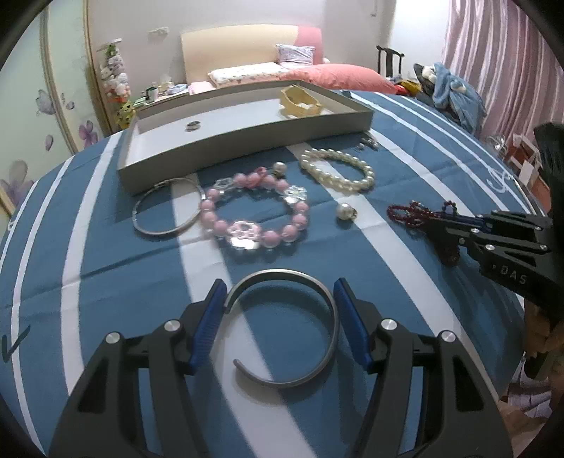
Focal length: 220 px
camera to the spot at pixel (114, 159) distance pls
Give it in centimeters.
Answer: 23.6 cm
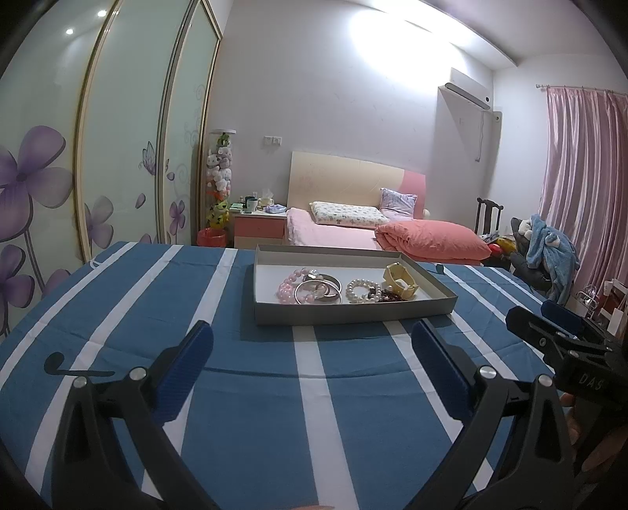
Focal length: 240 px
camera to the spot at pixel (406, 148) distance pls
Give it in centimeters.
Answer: 228.7 cm
